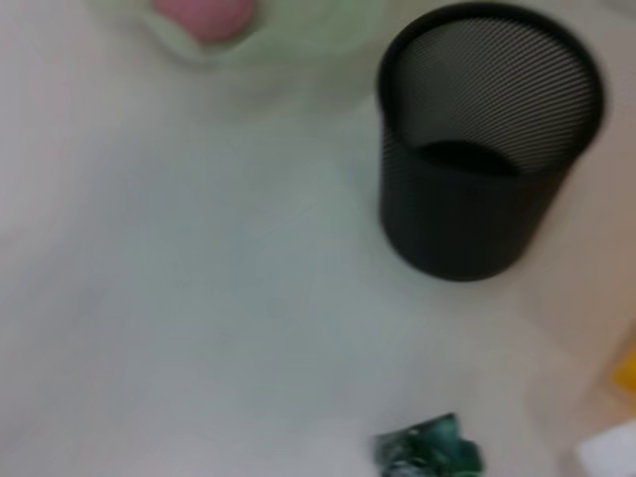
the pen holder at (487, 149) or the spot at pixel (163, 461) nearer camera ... the spot at pixel (163, 461)
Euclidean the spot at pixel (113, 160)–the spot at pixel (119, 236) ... 2.0 inches
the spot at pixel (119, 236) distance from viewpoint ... 12.9 inches
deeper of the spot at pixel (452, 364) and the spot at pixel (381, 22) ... the spot at pixel (381, 22)
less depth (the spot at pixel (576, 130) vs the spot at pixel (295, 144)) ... the spot at pixel (576, 130)
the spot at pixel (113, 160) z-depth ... 13.8 inches
